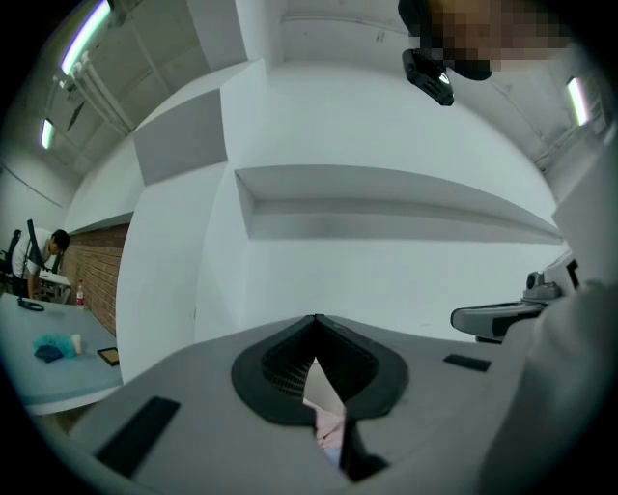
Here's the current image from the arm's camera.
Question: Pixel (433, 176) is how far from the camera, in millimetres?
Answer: Roughly 375mm from the viewpoint.

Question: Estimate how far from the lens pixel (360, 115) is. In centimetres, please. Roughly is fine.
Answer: Pixel (360, 115) sits about 35cm away.

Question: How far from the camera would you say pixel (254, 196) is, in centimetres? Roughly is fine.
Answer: Close to 49cm.

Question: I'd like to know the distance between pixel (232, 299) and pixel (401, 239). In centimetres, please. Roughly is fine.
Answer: It comes to 55cm.

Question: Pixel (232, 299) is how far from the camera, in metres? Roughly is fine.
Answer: I'd estimate 0.35m.

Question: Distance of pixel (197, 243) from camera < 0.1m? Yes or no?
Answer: no

